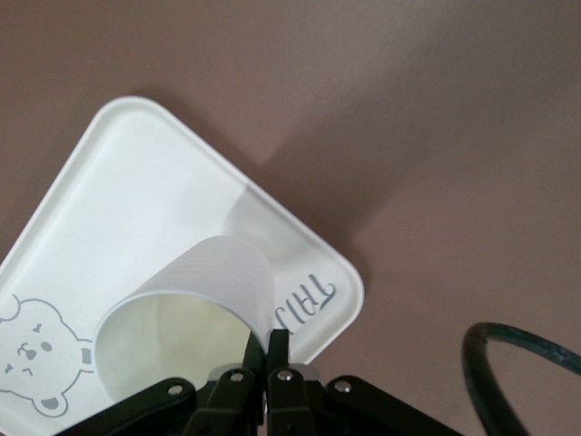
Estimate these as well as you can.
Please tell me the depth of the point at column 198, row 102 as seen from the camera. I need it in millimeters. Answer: Approx. 230 mm.
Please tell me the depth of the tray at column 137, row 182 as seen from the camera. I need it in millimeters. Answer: Approx. 240 mm.
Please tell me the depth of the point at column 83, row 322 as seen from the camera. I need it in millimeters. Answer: Approx. 275 mm.
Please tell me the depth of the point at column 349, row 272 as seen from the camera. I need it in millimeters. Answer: Approx. 246 mm.
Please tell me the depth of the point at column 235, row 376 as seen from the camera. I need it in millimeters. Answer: Approx. 117 mm.
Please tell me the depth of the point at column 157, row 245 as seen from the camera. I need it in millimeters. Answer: Approx. 252 mm.
